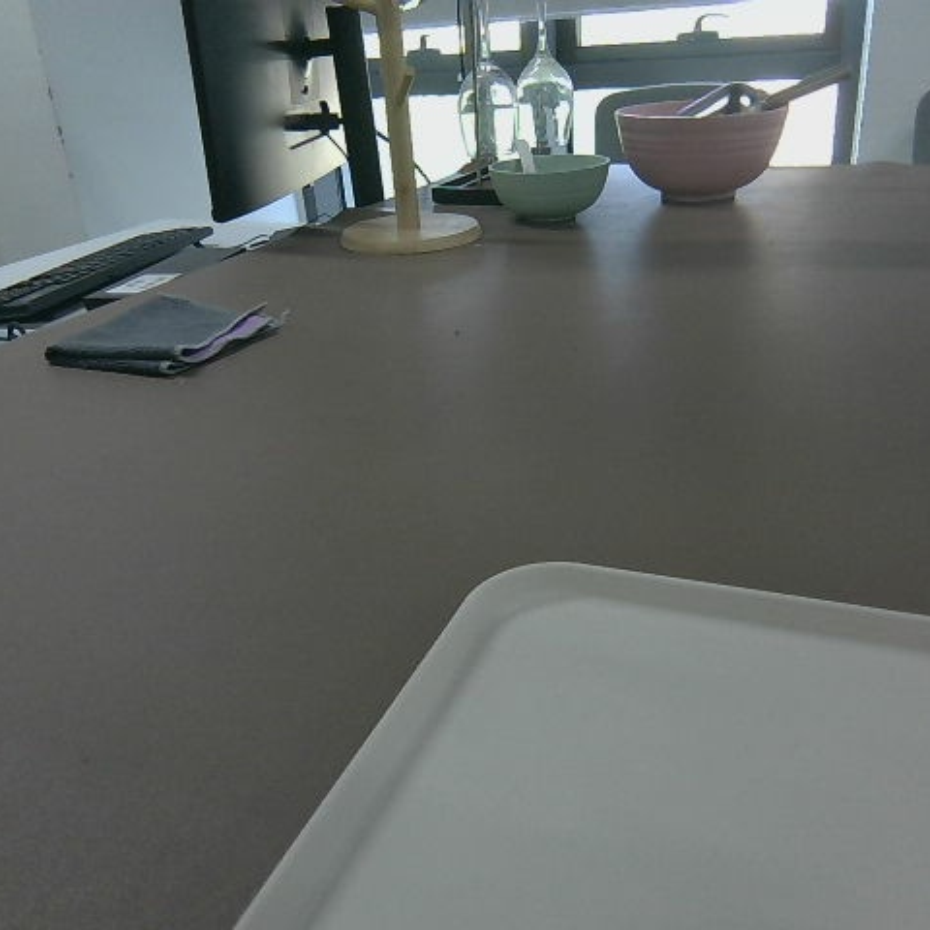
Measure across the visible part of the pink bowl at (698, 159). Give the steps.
Actual span ~ 16.2 cm
Opposite edges: (622, 148), (769, 156)
Span in pixels = sqrt((769 - 622)**2 + (156 - 148)**2) = 147 px
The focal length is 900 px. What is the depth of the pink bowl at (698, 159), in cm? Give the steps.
Depth = focal length * actual span / span in pixels = 900 * 16.2 / 147 = 99.2 cm
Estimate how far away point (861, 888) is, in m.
0.223
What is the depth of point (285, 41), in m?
1.069
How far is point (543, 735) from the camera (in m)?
0.277
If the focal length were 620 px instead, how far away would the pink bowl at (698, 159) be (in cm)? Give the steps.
Depth = focal length * actual span / span in pixels = 620 * 16.2 / 147 = 68.3 cm
